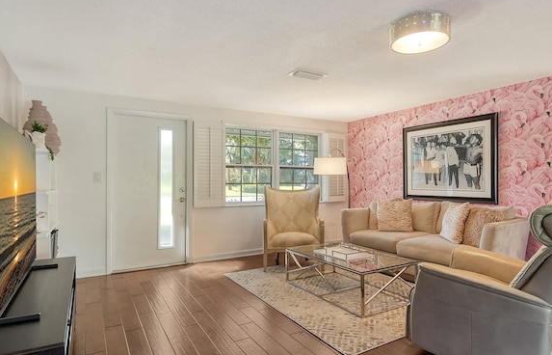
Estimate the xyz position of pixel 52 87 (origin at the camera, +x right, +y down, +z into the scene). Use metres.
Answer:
(-2.42, -0.97, 3.68)

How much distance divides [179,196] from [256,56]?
2404mm

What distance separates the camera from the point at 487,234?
3034 mm

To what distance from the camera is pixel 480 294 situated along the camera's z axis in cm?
179

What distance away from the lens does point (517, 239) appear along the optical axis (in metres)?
3.22

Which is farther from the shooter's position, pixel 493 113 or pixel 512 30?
pixel 493 113

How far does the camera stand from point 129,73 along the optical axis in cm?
323

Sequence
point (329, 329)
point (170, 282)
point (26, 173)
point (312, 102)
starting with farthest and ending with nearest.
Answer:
1. point (312, 102)
2. point (170, 282)
3. point (329, 329)
4. point (26, 173)

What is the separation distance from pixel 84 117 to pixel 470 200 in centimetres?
464

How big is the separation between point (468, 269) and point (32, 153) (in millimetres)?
3134

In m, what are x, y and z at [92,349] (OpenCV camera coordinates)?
(-1.23, 1.15, 2.23)

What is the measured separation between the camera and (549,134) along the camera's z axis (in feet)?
10.9

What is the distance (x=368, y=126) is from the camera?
546 cm

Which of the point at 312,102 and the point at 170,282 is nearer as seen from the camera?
the point at 170,282

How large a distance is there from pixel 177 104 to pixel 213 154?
2.62 feet

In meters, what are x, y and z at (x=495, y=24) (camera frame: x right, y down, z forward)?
(1.45, -1.01, 2.22)

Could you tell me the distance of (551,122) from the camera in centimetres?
331

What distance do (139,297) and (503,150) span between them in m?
4.14

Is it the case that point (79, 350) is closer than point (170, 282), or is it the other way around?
point (79, 350)

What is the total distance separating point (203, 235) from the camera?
458 cm

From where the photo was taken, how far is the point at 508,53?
272 centimetres

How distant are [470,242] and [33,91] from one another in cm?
486

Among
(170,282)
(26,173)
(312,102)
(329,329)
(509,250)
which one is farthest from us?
(312,102)
